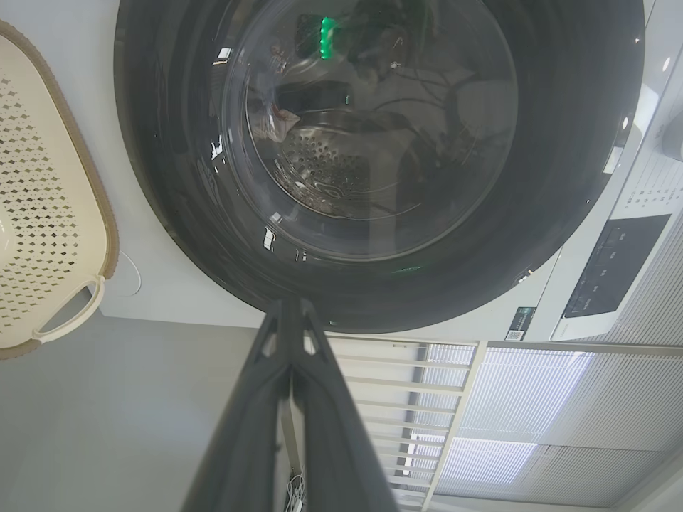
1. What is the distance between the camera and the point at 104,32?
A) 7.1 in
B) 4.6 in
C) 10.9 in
C
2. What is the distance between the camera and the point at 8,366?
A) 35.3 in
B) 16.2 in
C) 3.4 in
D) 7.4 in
B
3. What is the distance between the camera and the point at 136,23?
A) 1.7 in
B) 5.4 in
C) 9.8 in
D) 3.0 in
C
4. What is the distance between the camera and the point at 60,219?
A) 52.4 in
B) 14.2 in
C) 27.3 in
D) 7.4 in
B
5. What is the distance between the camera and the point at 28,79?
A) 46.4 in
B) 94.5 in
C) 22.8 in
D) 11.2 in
D
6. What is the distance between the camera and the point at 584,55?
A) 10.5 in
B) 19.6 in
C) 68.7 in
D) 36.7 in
A
